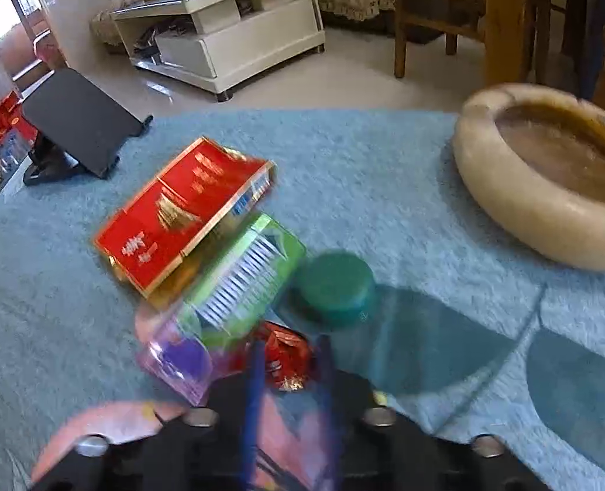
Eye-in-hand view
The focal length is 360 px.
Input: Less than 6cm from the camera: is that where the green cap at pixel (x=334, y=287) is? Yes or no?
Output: no
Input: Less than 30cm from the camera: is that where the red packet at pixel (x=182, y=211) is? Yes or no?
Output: yes
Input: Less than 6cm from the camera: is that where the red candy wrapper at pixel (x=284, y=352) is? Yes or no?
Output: no
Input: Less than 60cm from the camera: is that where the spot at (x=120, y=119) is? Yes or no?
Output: yes
